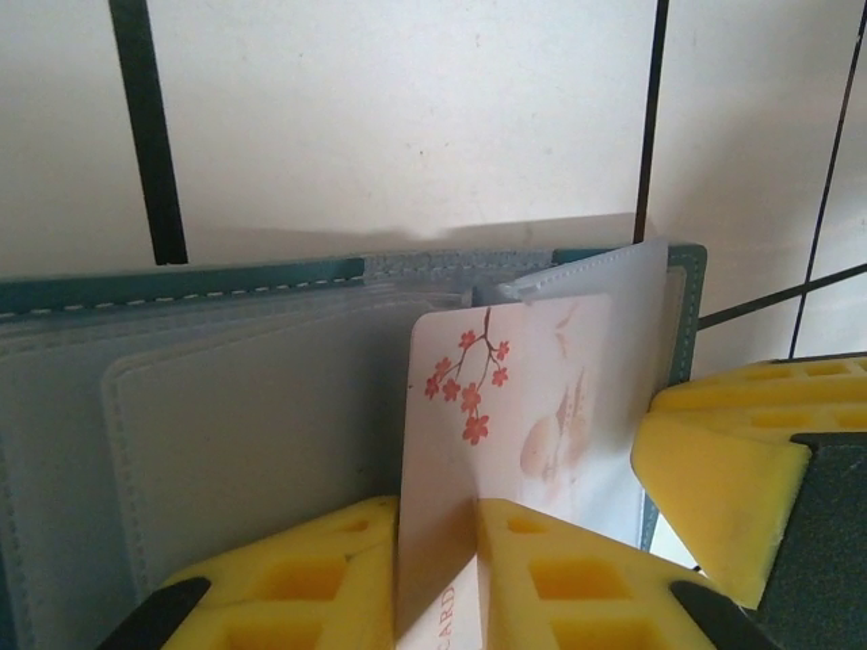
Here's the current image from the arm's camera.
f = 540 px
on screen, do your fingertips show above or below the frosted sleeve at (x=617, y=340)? below
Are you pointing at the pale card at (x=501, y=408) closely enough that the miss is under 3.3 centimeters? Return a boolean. true
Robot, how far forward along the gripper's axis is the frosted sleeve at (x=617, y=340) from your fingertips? 3 centimeters
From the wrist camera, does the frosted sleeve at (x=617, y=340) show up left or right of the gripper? right
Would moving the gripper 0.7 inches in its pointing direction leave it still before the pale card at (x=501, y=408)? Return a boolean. false
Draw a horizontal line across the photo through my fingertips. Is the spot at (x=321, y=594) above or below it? below
